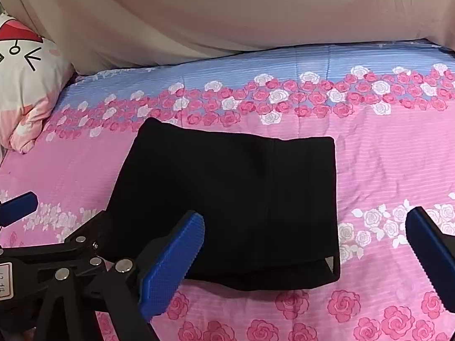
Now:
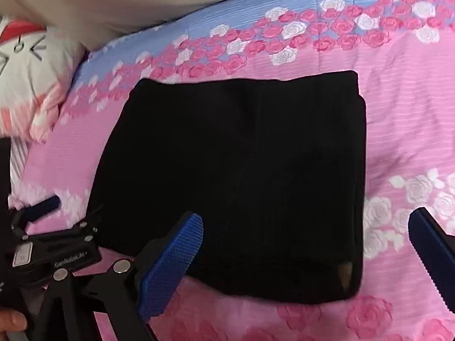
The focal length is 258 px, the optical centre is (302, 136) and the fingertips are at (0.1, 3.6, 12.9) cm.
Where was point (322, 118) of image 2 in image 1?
[312, 168]
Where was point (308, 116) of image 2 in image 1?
[303, 166]
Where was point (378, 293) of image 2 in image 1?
[349, 287]
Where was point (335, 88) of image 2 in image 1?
[321, 149]
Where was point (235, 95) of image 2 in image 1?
[243, 147]
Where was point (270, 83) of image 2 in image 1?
[274, 141]
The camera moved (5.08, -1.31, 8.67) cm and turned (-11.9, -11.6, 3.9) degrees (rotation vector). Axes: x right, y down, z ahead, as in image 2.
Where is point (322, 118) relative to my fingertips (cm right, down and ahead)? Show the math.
In image 1: (312, 168)
Lens distortion: small
With the camera's turn undone = (312, 168) rotated by (11.9, 11.6, -3.9) degrees = (366, 112)
Shift in x = 366 - 322 = 44 px
Pixels from centre = 366 - 302 = 64 px
Depth = (focal length * move right - pixels from centre * move ahead) / shift = (258 * 5.08 - 64 * 8.67) / 44 = (1310.64 - 554.88) / 44 = 755.76 / 44 = 17.2 cm
Right of the camera = (x - centre x) * depth / focal length = (322 - 302) * 17.2 / 258 = 1.3 cm
Down from the camera = (y - centre y) * depth / focal length = (118 - 136) * 17.2 / 258 = -1.2 cm
Offset = (right, down, depth) - fingertips = (1.3, -1.2, 17.2) - (0.1, 3.6, 12.9) = (1.2, -4.8, 4.3) cm
Between the fingers? no
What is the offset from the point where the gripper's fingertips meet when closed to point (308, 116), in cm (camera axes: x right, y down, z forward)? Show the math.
In image 1: (303, 166)
Lens distortion: small
With the camera's turn undone = (303, 166) rotated by (11.9, 11.6, -3.9) degrees = (356, 110)
Shift in x = 356 - 308 = 48 px
Pixels from centre = 356 - 302 = 54 px
Depth = (focal length * move right - pixels from centre * move ahead) / shift = (258 * 5.08 - 54 * 8.67) / 48 = (1310.64 - 468.18) / 48 = 842.46 / 48 = 17.6 cm
Right of the camera = (x - centre x) * depth / focal length = (308 - 302) * 17.6 / 258 = 0.4 cm
Down from the camera = (y - centre y) * depth / focal length = (116 - 136) * 17.6 / 258 = -1.4 cm
Offset = (right, down, depth) - fingertips = (0.4, -1.4, 17.6) - (0.1, 3.6, 12.9) = (0.3, -5.0, 4.7) cm
Between the fingers? no
